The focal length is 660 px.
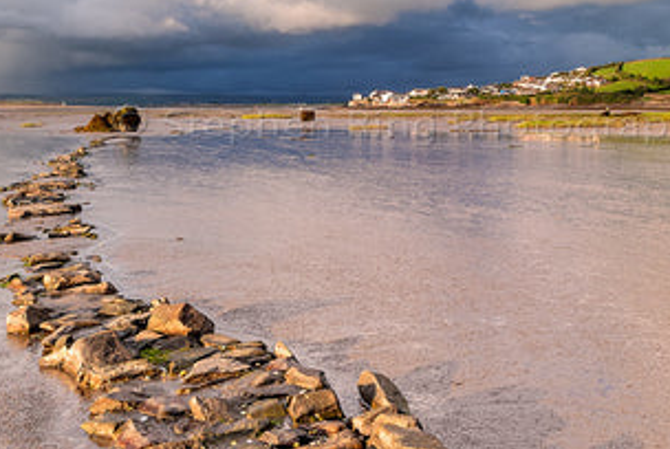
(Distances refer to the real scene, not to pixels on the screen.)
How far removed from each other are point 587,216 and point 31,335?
46.3ft

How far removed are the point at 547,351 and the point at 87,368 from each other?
5.59 meters

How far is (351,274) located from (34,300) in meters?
5.15

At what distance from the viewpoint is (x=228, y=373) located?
26.3 feet

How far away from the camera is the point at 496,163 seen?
114 ft

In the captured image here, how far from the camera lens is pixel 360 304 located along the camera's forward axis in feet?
36.2

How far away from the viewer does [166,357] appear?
882 centimetres

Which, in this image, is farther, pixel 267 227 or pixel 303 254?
pixel 267 227

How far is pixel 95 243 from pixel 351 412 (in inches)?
438

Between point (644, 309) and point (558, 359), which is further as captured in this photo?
point (644, 309)

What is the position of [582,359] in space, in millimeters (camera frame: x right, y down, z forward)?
(3178, 1745, 8149)

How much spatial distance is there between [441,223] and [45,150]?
33.2 meters

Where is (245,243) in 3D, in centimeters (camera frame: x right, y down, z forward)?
(-199, 40, 1620)

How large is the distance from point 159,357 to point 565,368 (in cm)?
503

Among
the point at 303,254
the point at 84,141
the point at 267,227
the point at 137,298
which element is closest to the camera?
the point at 137,298

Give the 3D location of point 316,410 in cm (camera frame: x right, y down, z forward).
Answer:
(-14, 183, 685)

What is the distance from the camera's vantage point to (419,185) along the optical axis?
26.5 meters

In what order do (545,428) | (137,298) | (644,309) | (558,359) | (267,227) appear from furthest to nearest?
1. (267,227)
2. (137,298)
3. (644,309)
4. (558,359)
5. (545,428)

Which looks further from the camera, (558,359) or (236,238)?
(236,238)

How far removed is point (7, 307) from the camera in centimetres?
1143

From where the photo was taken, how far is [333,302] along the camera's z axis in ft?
37.0

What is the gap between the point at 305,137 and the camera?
61.9 m

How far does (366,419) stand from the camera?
6.42m
